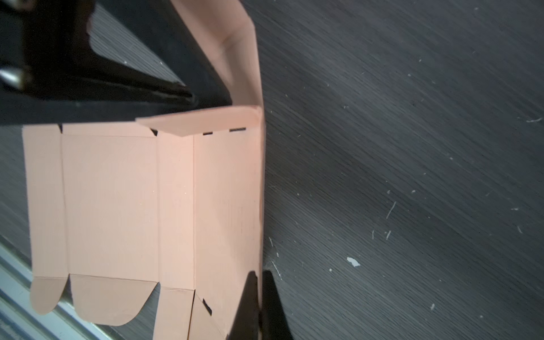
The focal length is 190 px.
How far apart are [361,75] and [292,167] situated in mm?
98

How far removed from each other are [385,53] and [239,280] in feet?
0.683

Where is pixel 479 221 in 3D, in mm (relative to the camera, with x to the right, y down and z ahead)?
(195, 41, 169)

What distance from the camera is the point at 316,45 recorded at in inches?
6.76

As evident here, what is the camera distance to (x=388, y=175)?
173 mm

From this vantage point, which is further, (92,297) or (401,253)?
(92,297)

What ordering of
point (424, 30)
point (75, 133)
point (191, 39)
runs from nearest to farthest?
1. point (191, 39)
2. point (424, 30)
3. point (75, 133)

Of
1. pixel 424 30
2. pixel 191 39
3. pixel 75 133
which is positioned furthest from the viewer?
pixel 75 133

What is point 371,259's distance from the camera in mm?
178

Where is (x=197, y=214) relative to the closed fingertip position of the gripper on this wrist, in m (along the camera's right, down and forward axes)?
(-0.058, -0.013, 0.088)

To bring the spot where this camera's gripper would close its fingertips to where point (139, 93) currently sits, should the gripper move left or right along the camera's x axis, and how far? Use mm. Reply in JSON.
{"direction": "left", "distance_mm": 48}

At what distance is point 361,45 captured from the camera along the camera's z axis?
0.169 metres

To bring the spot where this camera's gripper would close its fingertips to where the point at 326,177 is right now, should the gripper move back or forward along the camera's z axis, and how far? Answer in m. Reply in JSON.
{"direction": "forward", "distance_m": 0.083}

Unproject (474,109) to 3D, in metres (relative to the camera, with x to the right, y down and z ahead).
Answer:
(0.186, -0.051, 0.165)

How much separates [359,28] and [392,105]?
70 millimetres

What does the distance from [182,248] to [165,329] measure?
8.1cm

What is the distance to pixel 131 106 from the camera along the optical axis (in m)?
0.074

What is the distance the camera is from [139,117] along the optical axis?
7.7 centimetres

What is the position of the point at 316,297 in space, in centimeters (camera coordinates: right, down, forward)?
(5.6, 11.4, 18.4)

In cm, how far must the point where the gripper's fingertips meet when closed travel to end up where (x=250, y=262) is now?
0.9

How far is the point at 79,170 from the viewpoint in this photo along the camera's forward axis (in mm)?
190

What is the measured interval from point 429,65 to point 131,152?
0.282 metres

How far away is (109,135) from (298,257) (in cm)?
21.5

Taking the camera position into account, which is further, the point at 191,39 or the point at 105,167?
the point at 105,167

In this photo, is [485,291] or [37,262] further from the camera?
[37,262]

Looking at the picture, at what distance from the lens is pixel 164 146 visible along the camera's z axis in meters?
0.185

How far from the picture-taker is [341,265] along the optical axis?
181 millimetres
